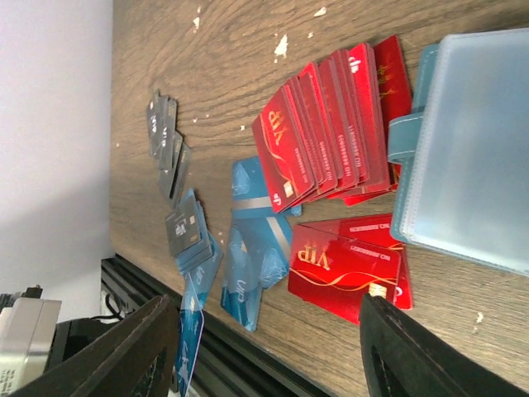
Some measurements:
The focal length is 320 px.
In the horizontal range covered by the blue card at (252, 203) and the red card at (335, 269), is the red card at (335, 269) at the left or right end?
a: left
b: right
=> b
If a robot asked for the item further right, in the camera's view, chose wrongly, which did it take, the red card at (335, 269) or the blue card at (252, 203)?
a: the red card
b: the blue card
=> b
